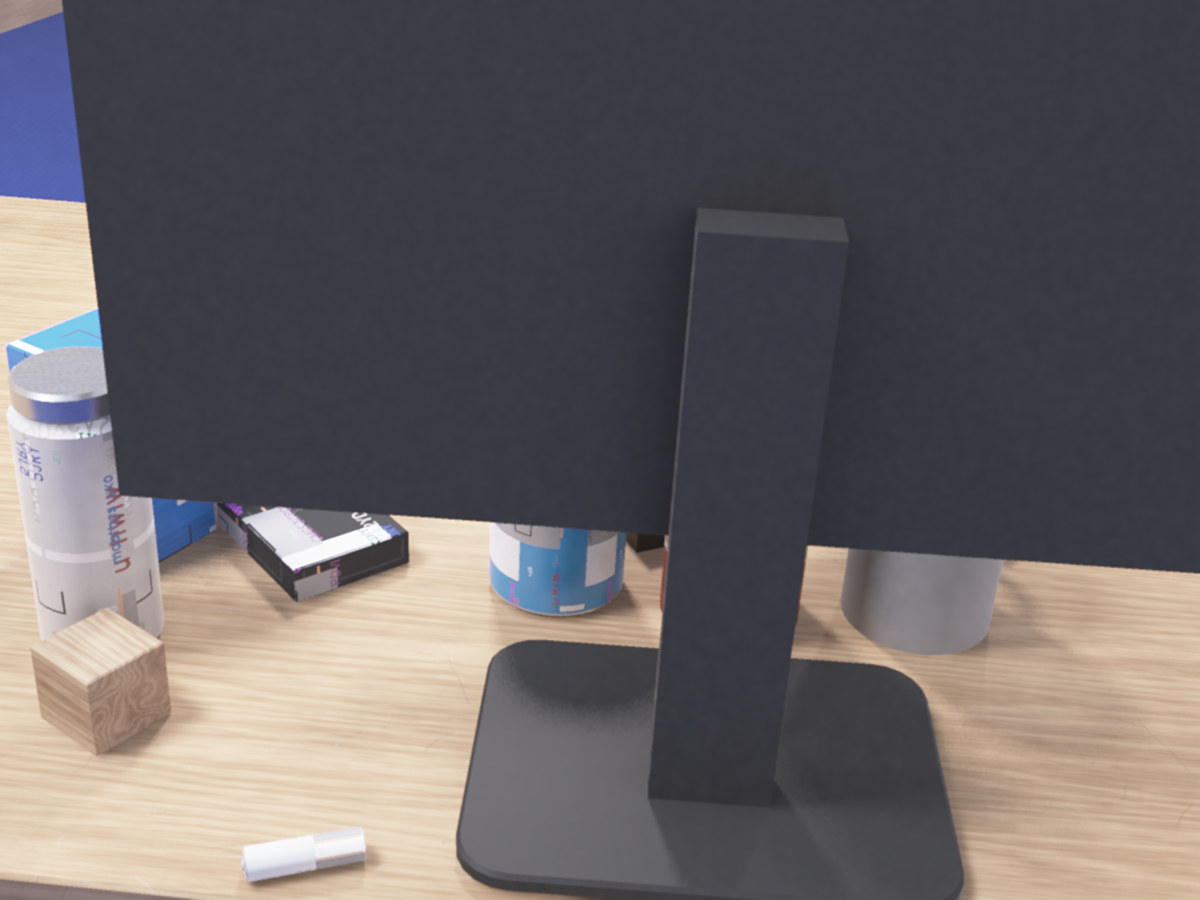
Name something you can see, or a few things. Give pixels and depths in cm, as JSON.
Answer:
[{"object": "box", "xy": [315, 545], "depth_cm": 83.6}, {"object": "battery", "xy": [303, 854], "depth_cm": 64.7}]

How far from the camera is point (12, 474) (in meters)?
0.926

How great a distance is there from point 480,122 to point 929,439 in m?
0.220

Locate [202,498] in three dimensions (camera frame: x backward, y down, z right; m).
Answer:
(-0.658, 0.021, -0.170)

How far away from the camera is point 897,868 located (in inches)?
26.04

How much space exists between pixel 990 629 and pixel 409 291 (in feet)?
1.318

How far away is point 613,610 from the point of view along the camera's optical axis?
83.5 centimetres

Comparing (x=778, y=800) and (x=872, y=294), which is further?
(x=778, y=800)

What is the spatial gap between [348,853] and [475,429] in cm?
18.8

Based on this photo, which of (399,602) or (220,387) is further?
(399,602)

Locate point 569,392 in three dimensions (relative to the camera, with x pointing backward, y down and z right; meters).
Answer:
(-0.624, -0.023, -0.012)

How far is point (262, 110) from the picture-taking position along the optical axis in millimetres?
574

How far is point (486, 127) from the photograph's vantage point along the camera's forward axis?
0.573 m

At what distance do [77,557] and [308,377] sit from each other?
0.607ft

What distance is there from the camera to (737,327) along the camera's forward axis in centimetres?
57.8

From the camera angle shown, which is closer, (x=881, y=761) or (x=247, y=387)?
(x=247, y=387)

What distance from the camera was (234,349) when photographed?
2.044 feet

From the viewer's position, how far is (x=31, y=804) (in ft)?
2.238
